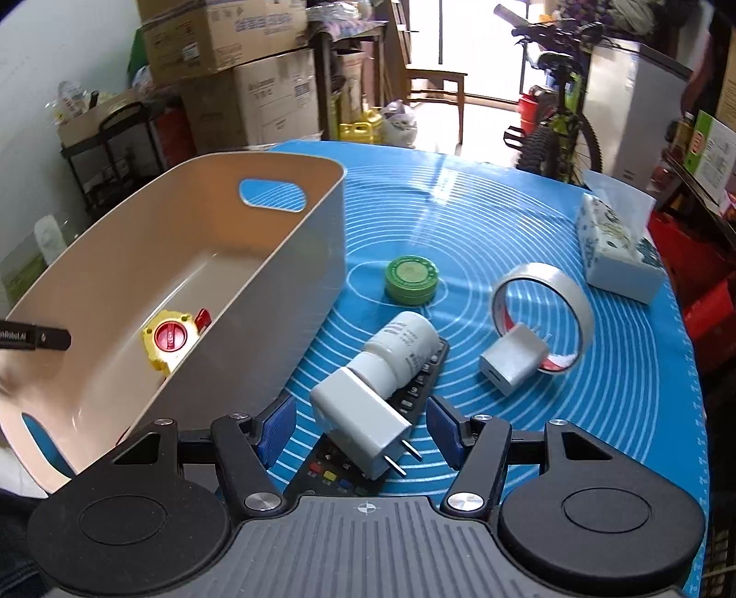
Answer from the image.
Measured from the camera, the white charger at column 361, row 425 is 161 millimeters away.
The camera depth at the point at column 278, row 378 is 228 millimeters.
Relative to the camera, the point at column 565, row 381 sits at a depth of 241 millimeters.
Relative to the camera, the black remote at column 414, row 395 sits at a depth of 223 millimeters.
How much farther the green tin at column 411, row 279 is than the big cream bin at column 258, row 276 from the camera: 134 millimeters.
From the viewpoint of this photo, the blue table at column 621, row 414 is 215 millimeters away.
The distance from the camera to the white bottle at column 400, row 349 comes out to 206 millimeters.
